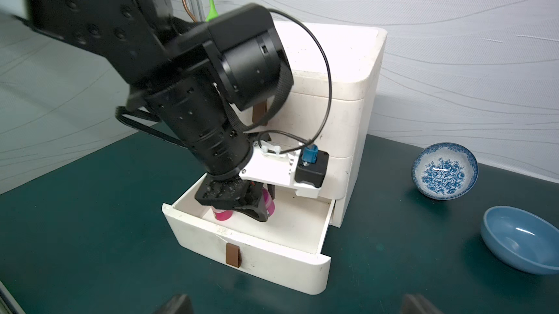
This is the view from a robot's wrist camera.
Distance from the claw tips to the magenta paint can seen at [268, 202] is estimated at 9.3 in.
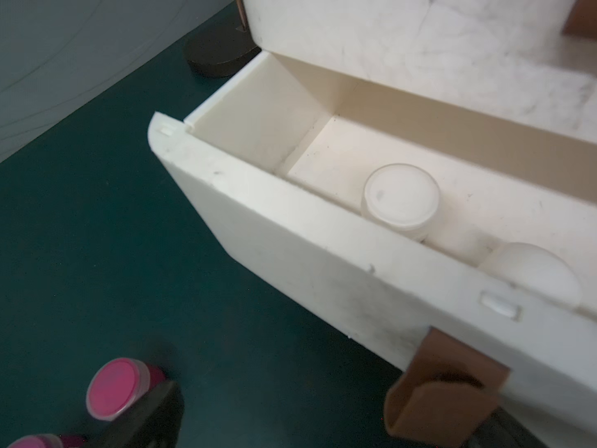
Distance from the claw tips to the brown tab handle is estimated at 1.8 in.
